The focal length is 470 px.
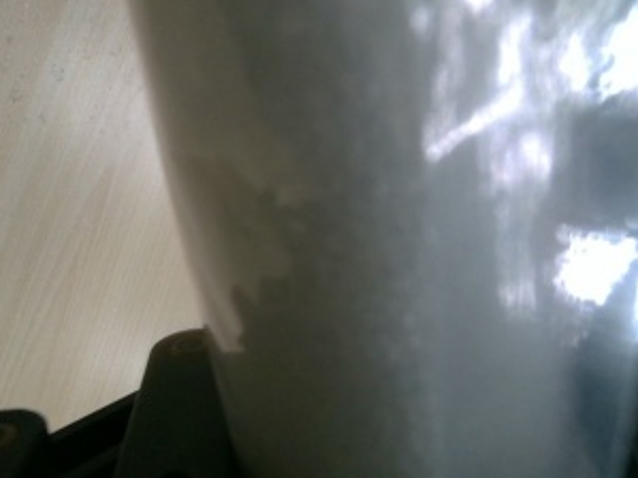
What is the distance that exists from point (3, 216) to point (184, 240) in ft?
0.637

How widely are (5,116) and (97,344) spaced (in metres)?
0.179

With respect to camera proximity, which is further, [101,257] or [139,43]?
[101,257]

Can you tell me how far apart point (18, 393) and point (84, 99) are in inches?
6.30

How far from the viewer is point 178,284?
1.374 ft

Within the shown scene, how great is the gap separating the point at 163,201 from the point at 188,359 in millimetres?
285

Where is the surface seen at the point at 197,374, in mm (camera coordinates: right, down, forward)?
(-18, 20, 71)

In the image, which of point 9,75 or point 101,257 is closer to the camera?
point 9,75

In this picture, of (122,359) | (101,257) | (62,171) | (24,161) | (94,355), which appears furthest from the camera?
(122,359)

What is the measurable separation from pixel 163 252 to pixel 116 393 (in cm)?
11.8

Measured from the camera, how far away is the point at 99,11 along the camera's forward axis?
8.62 inches

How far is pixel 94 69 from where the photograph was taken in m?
0.229

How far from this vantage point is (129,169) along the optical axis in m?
0.286

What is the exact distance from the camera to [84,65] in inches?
8.73

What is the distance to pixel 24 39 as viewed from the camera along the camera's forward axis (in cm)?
18.6

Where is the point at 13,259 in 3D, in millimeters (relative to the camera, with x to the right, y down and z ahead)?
(-140, 9, 222)

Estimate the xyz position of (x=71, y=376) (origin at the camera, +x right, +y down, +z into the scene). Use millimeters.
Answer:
(-156, 88, 304)

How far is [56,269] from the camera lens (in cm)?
25.2

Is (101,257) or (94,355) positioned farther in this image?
(94,355)

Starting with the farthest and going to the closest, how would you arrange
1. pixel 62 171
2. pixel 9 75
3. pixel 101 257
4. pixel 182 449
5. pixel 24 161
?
1. pixel 101 257
2. pixel 62 171
3. pixel 24 161
4. pixel 9 75
5. pixel 182 449

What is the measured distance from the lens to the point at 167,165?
0.329 m

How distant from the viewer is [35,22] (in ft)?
0.619

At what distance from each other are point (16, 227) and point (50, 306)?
0.195 ft
